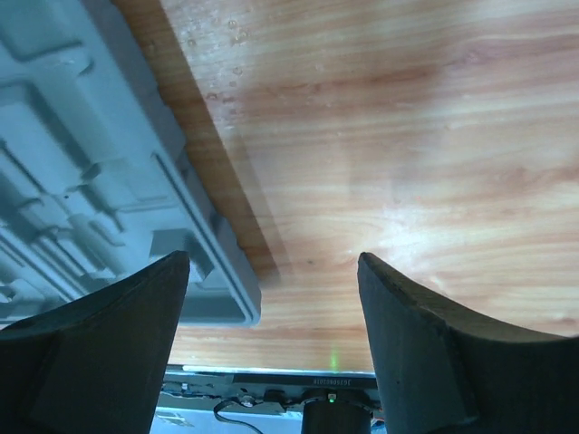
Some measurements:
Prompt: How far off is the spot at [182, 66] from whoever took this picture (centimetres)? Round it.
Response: 13 cm, roughly.

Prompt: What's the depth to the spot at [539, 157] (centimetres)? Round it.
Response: Close to 14 cm.

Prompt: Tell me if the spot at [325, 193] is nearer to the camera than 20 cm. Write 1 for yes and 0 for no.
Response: 1

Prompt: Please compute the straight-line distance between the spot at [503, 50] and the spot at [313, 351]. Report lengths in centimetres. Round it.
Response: About 24 cm apart.

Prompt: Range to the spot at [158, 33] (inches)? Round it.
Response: About 5 in.

